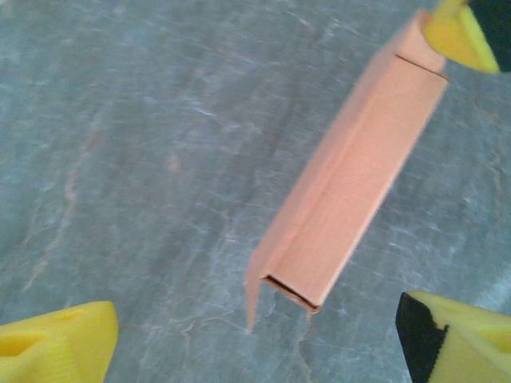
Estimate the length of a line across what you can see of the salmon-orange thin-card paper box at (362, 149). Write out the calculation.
Real span ≈ 15.0 cm
Endpoints: (280, 292), (425, 42)
Span in pixels = sqrt((425 - 280)^2 + (292 - 42)^2) = 289 px
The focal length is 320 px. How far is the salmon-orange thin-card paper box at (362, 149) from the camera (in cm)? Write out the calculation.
Depth = focal length * real span / span in pixels = 320 * 15.0 / 289 = 16.6 cm
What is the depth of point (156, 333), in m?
0.270
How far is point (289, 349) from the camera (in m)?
0.250
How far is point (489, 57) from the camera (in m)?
0.132
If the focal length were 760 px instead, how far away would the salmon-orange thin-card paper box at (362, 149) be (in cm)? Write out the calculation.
Depth = focal length * real span / span in pixels = 760 * 15.0 / 289 = 39.4 cm
